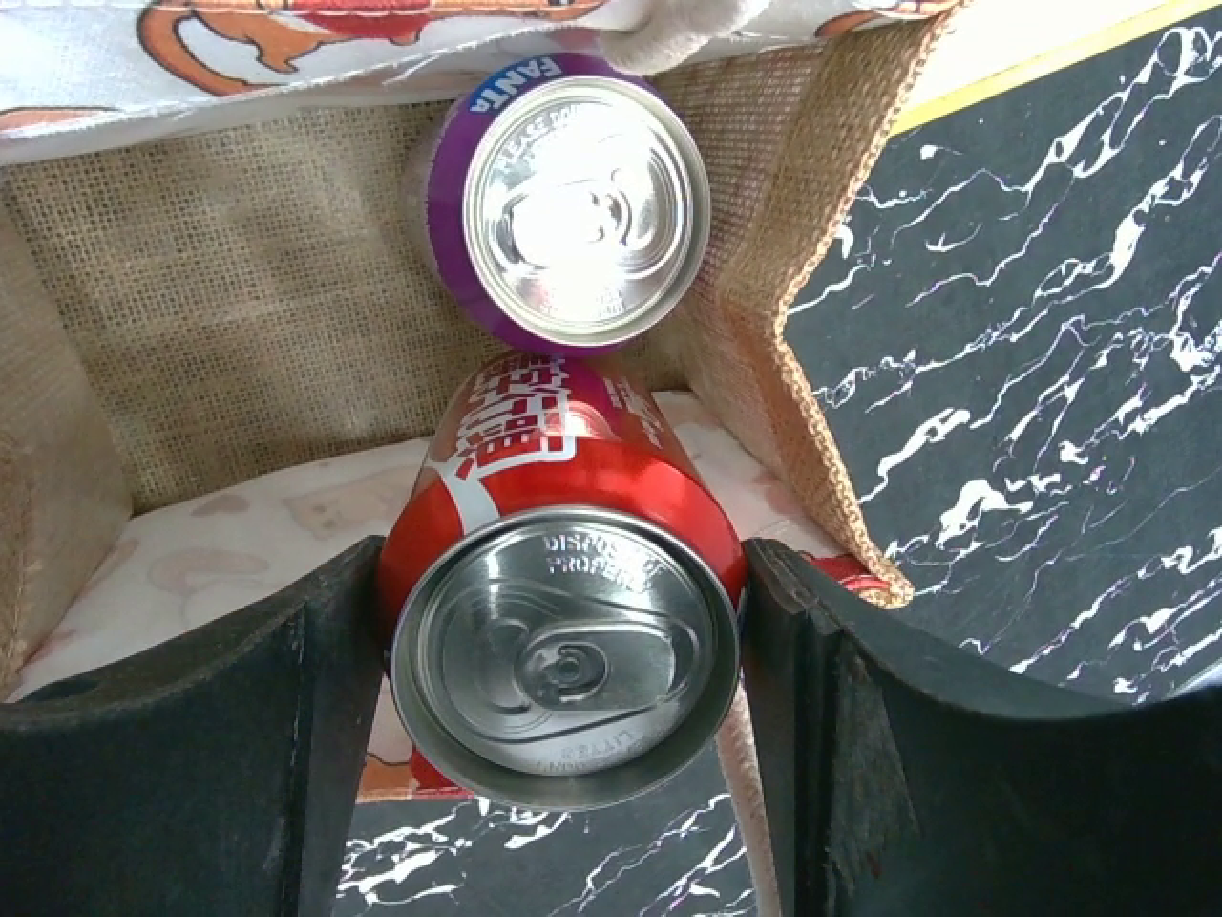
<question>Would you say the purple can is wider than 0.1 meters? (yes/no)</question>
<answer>No</answer>
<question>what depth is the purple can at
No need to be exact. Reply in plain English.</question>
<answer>From where the picture was taken, the purple can is about 0.15 meters away.</answer>
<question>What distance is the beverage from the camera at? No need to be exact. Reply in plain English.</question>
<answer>The beverage is at a depth of 0.11 meters.</answer>
